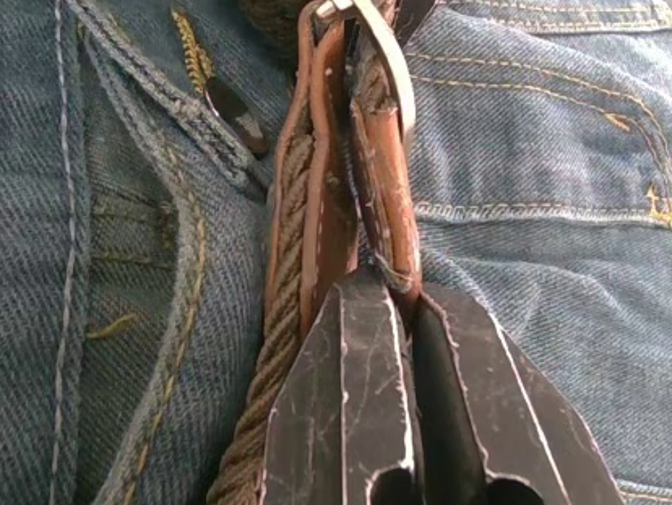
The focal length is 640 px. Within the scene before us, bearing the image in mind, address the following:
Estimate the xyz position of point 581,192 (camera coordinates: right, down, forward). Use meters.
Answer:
(0.068, -0.016, 0.173)

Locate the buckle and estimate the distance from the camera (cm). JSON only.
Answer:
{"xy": [366, 12], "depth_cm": 9.8}

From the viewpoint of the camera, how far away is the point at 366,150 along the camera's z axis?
0.301 ft

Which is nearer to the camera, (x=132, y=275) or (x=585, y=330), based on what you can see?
(x=132, y=275)

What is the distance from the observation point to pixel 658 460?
16.4 centimetres

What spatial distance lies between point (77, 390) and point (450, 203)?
3.38 inches

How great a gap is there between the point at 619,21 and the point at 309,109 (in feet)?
0.520

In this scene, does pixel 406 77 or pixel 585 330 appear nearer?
pixel 406 77

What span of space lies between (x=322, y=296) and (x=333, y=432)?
0.098 feet

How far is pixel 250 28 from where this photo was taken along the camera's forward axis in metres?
0.126

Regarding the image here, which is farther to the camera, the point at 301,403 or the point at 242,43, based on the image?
the point at 242,43

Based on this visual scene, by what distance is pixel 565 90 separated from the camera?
0.174 m

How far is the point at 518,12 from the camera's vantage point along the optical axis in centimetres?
17.7

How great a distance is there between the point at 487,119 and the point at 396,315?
9.3 cm

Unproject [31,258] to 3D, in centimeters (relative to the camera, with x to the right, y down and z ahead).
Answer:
(-4.7, 0.1, 10.0)

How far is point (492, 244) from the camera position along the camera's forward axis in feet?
0.493

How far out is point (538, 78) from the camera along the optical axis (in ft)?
0.550

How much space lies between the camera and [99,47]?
0.111 meters
